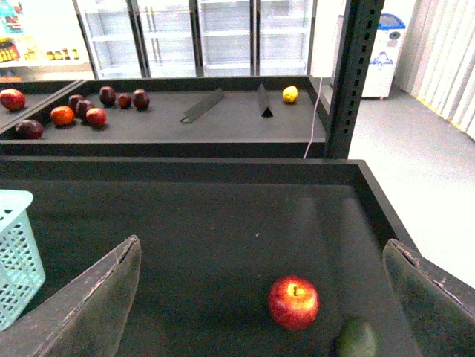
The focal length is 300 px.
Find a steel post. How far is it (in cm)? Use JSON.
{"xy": [356, 74], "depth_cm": 68.9}
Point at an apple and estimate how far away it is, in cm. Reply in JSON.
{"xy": [295, 302], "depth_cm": 46.6}
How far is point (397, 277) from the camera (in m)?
0.094
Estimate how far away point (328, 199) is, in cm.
77.5
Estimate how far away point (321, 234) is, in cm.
66.9
